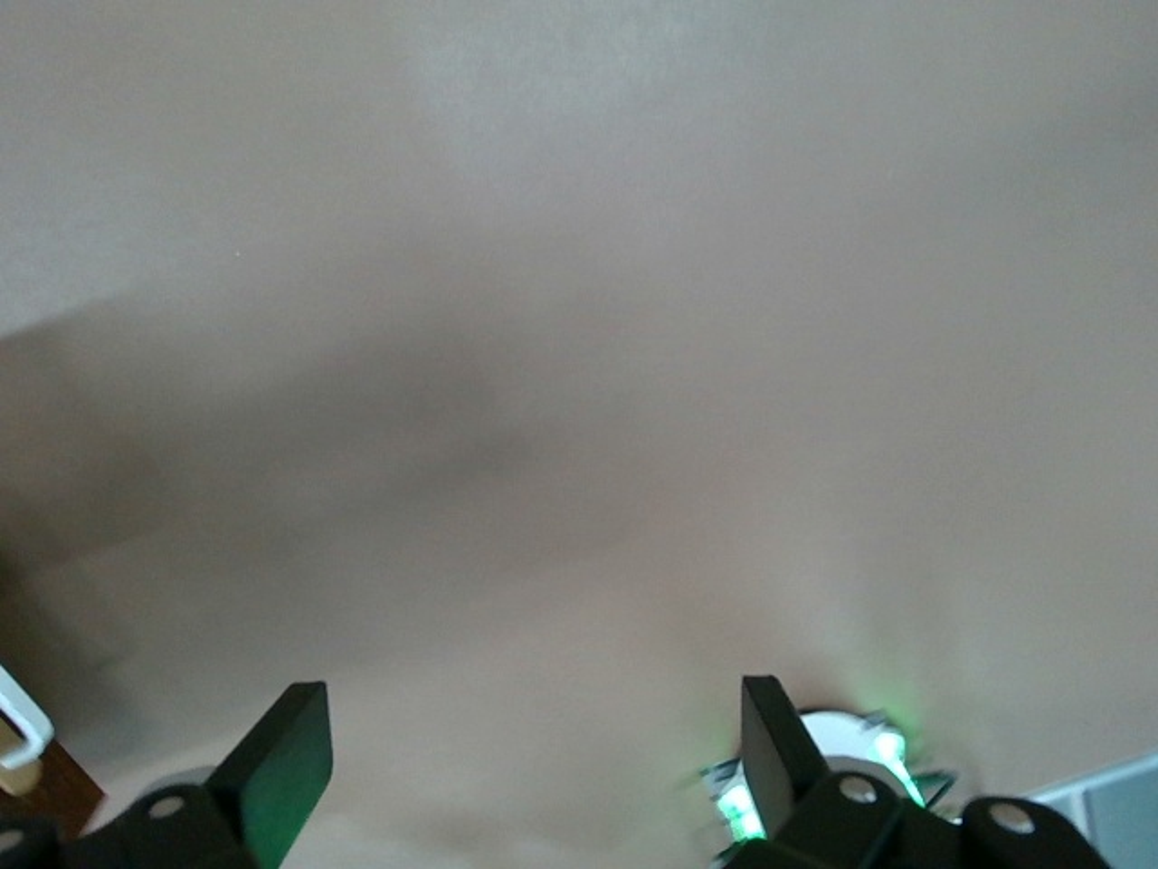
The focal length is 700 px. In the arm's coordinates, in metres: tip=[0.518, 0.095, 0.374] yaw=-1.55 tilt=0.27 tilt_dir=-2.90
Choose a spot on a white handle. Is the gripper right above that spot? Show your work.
White handle: at (29, 719)
Going straight down, the gripper lands at: (532, 331)
Error right in the picture ~ -0.316 m
Error up in the picture ~ -0.200 m
Picture right, in the arm's axes = (cos(yaw), sin(yaw)) = (cos(-1.55), sin(-1.55)) = (0.021, -1.000)
Picture up, in the arm's axes = (-sin(yaw), cos(yaw)) = (1.000, 0.021)
Move = error right * picture right + error up * picture up = -0.316 * (0.021, -1.000) + (-0.200) * (1.000, 0.021) = (-0.207, 0.312) m
New position = tip + move = (0.518, 0.095) + (-0.207, 0.312) = (0.311, 0.407) m
Distance to move = sqrt((-0.207)**2 + 0.312**2) = 0.374 m
Lined up (within 0.02 m)? 0.374 >= 0.02, so no
